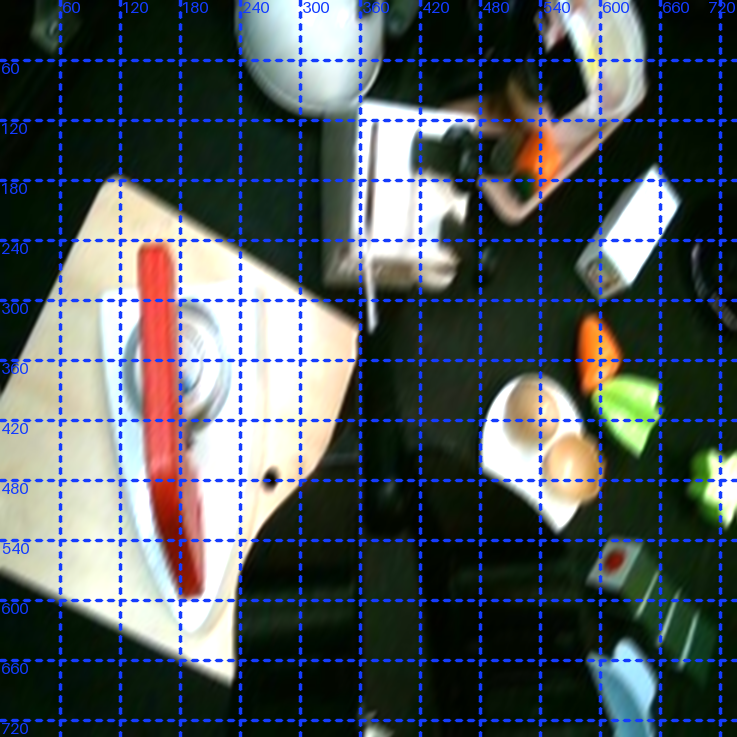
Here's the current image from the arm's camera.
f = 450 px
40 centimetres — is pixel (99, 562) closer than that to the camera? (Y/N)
Y
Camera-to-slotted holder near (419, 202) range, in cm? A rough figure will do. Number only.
26
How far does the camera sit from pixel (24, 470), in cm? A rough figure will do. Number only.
21
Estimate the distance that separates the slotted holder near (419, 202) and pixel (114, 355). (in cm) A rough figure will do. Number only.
17
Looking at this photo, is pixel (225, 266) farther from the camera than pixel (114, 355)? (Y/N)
Y
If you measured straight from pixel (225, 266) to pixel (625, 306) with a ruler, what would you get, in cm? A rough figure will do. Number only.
37
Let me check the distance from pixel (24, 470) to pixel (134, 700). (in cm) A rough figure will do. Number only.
17
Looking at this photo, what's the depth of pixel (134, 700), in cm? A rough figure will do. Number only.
31
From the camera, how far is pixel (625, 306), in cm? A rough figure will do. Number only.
43
